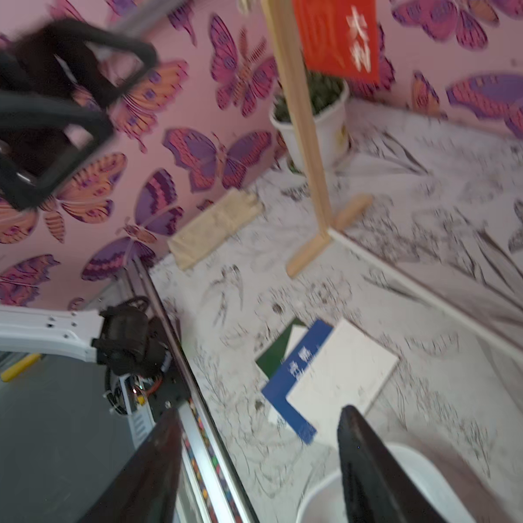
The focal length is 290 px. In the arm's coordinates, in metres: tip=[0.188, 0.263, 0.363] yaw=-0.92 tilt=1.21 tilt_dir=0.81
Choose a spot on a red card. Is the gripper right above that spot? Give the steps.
Red card: at (337, 24)
Going straight down, the gripper lands at: (378, 500)
Offset right in the picture ~ 0.073 m, ignoring height (the point only appears left of the landing spot because of the viewpoint)
Offset up in the picture ~ 0.289 m
Picture right, in the arm's axes = (cos(yaw), sin(yaw)) = (cos(-0.92), sin(-0.92)) = (0.606, -0.796)
Picture up, in the arm's axes = (-sin(yaw), cos(yaw)) = (0.796, 0.606)
Move = offset right * picture right + offset up * picture up = 0.073 * (0.606, -0.796) + 0.289 * (0.796, 0.606) = (0.274, 0.117) m
Target = tip + move = (0.188, 0.263) + (0.274, 0.117) = (0.462, 0.380) m
Length of the move = sqrt(0.274**2 + 0.117**2) = 0.298 m
Lined up (within 0.02 m)? 0.298 >= 0.02, so no
